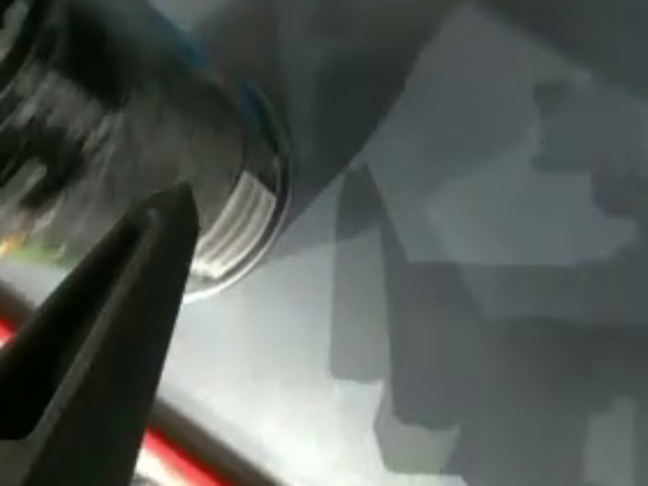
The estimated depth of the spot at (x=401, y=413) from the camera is 222 mm.
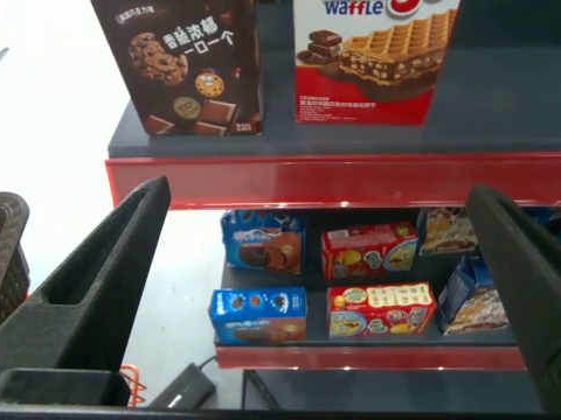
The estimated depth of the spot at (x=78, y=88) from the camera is 1661 mm.
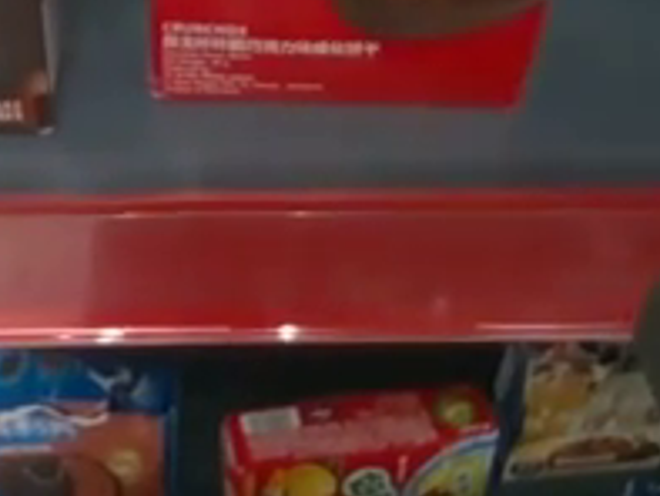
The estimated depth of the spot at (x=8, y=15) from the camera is 251 mm.
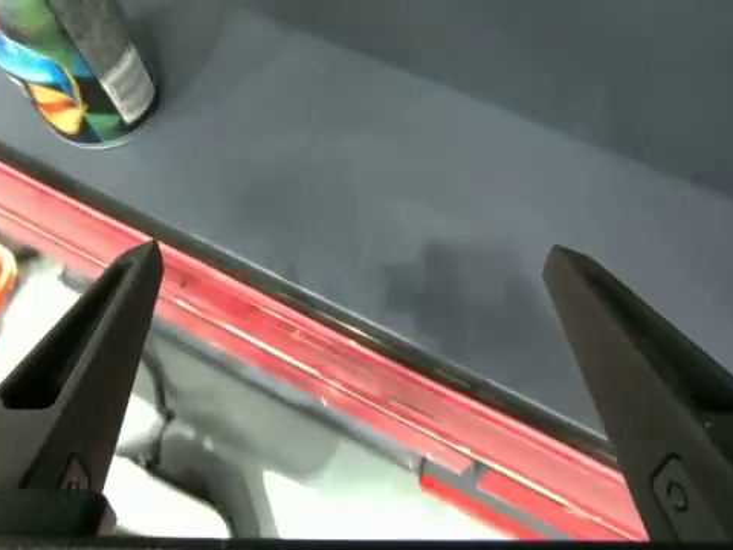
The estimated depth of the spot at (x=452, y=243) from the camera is 274 mm.
